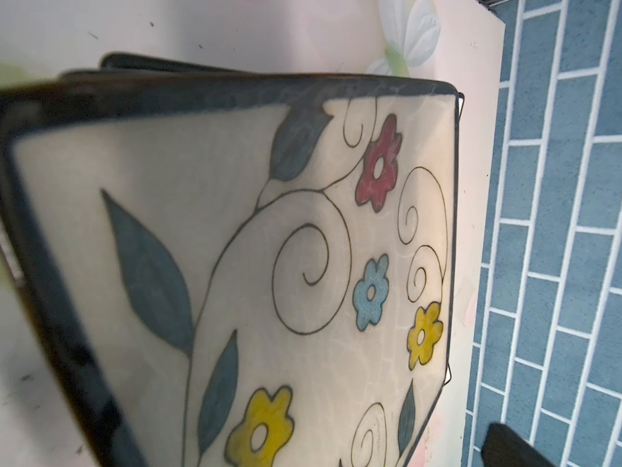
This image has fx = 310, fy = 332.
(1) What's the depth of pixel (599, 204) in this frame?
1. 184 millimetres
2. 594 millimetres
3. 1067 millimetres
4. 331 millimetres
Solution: 4
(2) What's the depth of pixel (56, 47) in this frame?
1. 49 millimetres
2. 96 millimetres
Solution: 2
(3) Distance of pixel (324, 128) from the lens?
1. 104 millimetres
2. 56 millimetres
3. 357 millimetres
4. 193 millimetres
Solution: 1
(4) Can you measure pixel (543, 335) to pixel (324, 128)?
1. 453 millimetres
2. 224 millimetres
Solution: 1
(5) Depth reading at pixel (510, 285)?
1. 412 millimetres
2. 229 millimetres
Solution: 1
